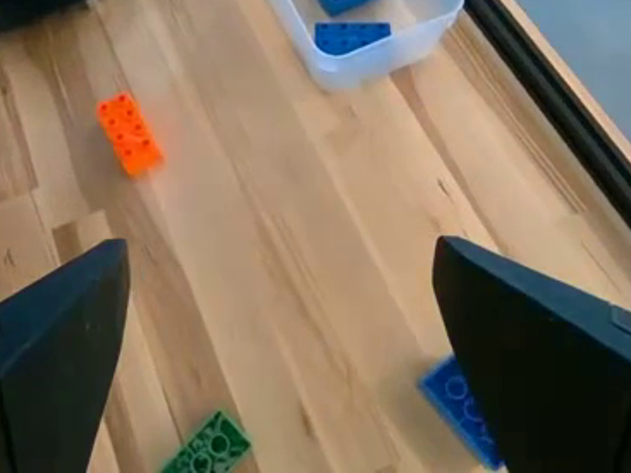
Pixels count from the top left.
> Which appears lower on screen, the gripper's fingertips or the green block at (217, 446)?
the green block at (217, 446)
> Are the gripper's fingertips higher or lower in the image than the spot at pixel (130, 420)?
higher
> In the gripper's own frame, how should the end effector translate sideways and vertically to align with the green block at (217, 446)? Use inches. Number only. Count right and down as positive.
(-0.8, 9.5)
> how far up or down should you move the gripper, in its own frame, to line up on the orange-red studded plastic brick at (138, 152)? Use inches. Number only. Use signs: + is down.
3.6
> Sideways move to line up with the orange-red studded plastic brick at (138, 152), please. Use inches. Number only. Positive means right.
-3.4
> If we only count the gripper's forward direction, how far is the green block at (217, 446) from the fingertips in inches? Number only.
7.0
